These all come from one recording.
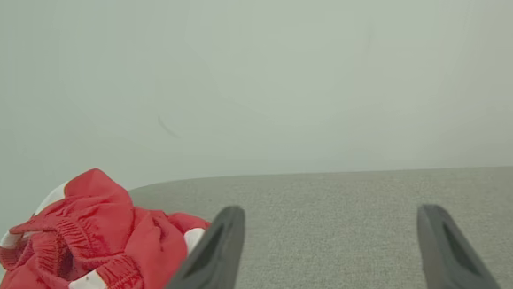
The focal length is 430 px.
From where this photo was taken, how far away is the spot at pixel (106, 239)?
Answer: Approx. 36.2 cm.
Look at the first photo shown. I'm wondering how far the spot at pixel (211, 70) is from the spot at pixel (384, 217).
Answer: Approx. 39.5 cm.
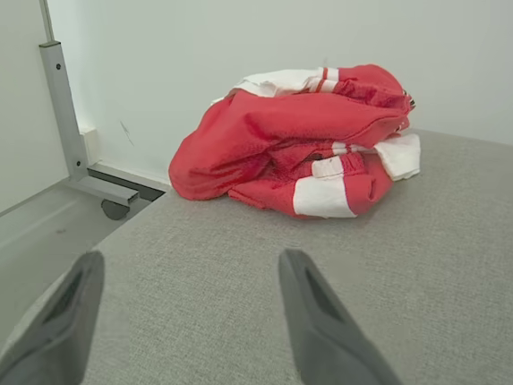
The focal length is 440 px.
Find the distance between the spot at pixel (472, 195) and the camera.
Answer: Approx. 39.0 cm.
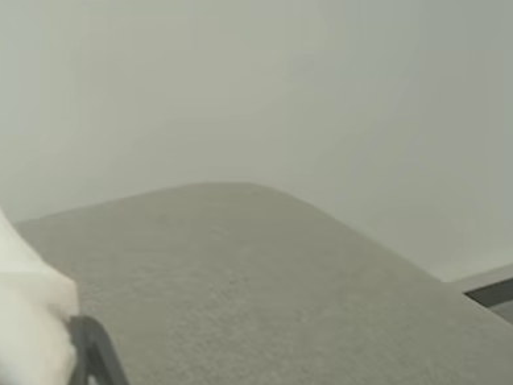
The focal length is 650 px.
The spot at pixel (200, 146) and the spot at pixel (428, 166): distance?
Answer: Approx. 27.4 cm.
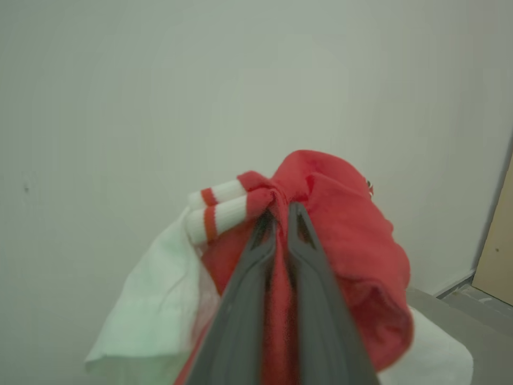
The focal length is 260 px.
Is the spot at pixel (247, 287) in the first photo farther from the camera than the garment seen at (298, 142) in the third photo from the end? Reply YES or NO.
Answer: NO.
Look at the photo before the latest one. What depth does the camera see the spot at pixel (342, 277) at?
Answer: Approx. 36.0 cm.
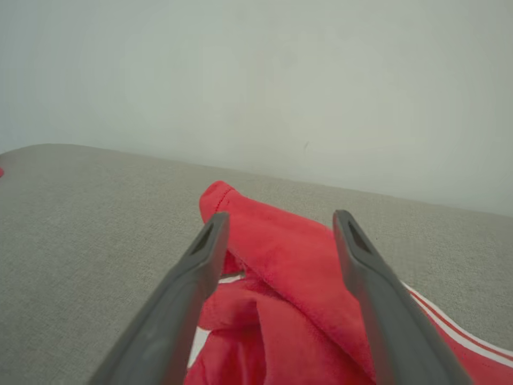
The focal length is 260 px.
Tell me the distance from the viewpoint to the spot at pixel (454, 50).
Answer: Approx. 37.3 cm.
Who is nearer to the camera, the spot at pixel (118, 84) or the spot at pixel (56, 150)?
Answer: The spot at pixel (56, 150).
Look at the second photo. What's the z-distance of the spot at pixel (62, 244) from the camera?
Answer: Approx. 87.4 cm.
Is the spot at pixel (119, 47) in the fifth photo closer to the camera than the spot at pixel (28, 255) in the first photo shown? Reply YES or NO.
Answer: NO.
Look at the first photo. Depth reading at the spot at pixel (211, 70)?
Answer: Approx. 67.7 cm.
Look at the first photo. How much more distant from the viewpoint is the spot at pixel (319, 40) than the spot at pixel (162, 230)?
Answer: Approx. 26.3 cm.
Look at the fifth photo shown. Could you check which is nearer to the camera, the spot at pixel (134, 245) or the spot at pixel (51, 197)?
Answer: The spot at pixel (134, 245).
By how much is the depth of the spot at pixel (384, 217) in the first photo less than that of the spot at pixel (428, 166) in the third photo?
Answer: 42.0 cm.
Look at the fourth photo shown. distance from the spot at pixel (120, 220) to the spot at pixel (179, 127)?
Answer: Approx. 16.2 cm.
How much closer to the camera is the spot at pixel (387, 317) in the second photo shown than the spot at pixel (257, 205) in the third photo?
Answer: 19.1 cm.
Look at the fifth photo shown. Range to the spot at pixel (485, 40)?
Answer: Approx. 35.1 cm.
